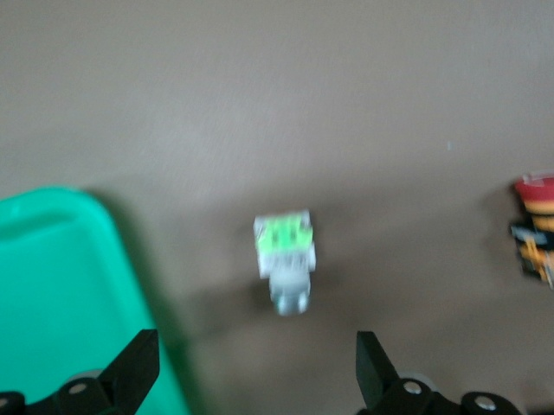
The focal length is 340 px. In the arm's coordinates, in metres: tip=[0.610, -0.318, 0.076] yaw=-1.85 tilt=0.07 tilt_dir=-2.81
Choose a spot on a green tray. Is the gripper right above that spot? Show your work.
Green tray: at (74, 307)
Going straight down, the gripper lands at: (261, 277)
Error right in the picture ≈ -0.138 m
Error up in the picture ≈ -0.017 m
Picture right, in the arm's axes = (cos(yaw), sin(yaw)) = (cos(-1.85), sin(-1.85)) = (-0.276, -0.961)
Picture up, in the arm's axes = (-sin(yaw), cos(yaw)) = (0.961, -0.276)
Move = error right · picture right + error up · picture up = -0.138 · (-0.276, -0.961) + (-0.017) · (0.961, -0.276) = (0.022, 0.137) m
New position = tip + move = (0.610, -0.318) + (0.022, 0.137) = (0.632, -0.181) m
Length of the move = √(0.022² + 0.137²) = 0.139 m
Lined up (within 0.02 m)? 0.139 ≥ 0.02, so no
